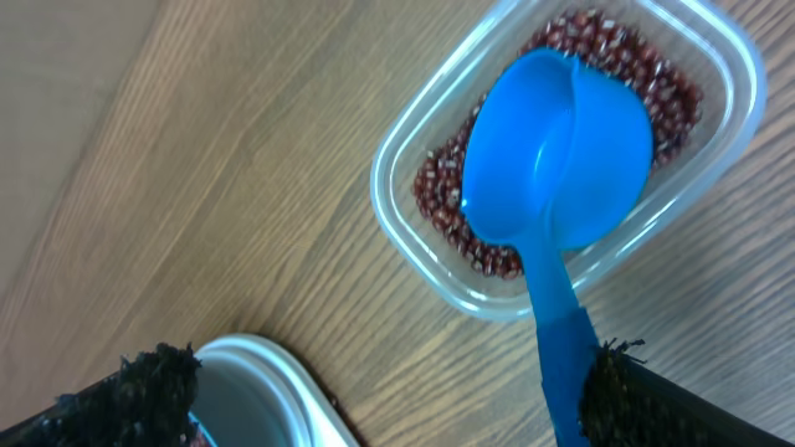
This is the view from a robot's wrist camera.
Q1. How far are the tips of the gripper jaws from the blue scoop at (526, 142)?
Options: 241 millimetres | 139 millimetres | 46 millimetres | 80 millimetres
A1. 139 millimetres

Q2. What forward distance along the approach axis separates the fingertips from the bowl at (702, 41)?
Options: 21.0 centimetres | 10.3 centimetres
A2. 10.3 centimetres

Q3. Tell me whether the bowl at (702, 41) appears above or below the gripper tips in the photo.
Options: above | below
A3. above

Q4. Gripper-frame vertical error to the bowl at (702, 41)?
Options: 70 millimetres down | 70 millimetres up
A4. 70 millimetres up

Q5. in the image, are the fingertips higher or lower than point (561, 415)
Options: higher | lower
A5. higher

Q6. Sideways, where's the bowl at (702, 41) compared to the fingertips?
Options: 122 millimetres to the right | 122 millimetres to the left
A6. 122 millimetres to the right

